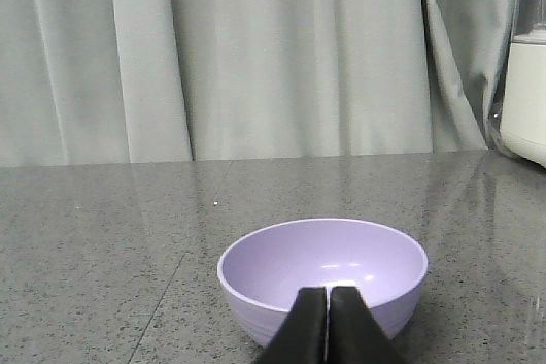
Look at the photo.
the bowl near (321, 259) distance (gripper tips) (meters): 0.268
